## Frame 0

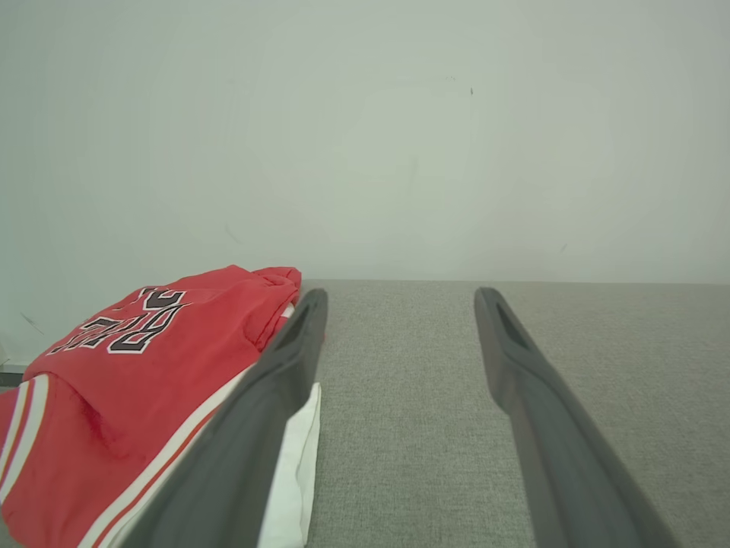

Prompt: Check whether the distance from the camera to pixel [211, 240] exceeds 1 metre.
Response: No.

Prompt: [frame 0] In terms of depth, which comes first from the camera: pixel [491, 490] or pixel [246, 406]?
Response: Pixel [246, 406].

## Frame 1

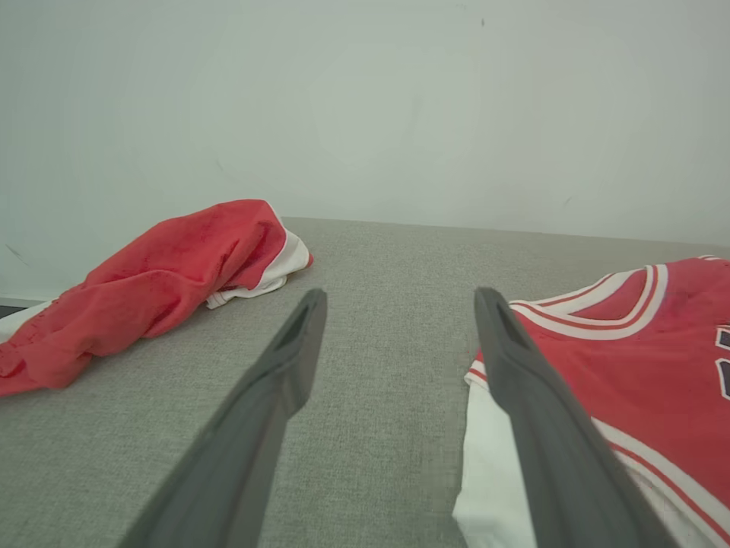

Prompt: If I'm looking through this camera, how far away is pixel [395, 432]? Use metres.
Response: 0.207 metres.

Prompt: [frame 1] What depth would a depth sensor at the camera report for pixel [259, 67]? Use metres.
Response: 0.568 metres.

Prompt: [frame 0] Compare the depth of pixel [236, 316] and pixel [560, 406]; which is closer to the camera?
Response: Pixel [560, 406].

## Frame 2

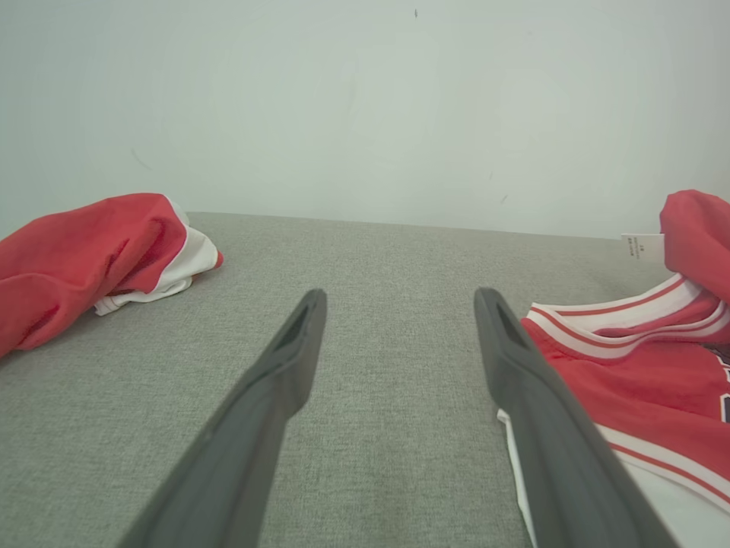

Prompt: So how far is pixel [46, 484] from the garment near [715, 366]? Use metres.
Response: 0.398 metres.

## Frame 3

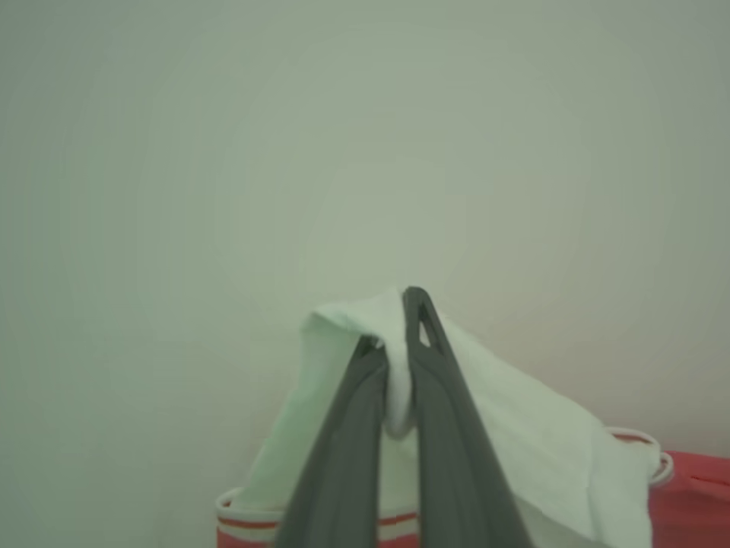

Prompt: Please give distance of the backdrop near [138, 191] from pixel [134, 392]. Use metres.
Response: 0.094 metres.

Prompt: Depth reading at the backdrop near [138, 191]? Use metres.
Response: 0.165 metres.

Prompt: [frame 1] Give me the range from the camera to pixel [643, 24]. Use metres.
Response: 0.477 metres.

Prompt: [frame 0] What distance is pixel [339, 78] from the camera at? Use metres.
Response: 0.568 metres.

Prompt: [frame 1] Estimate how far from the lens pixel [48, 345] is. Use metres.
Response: 0.237 metres.

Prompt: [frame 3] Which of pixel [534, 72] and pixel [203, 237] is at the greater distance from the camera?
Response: Pixel [534, 72].

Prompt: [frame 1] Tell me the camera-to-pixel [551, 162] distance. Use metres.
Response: 0.575 metres.

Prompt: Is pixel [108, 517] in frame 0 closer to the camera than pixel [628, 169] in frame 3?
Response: Yes.

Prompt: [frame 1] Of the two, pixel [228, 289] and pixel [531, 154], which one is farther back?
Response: Pixel [531, 154].

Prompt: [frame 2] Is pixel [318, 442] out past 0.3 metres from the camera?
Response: No.

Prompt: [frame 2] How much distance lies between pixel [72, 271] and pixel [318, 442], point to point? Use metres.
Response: 0.200 metres.

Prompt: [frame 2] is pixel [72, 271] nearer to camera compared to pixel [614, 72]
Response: Yes.

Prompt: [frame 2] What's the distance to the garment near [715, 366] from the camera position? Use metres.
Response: 0.220 metres.

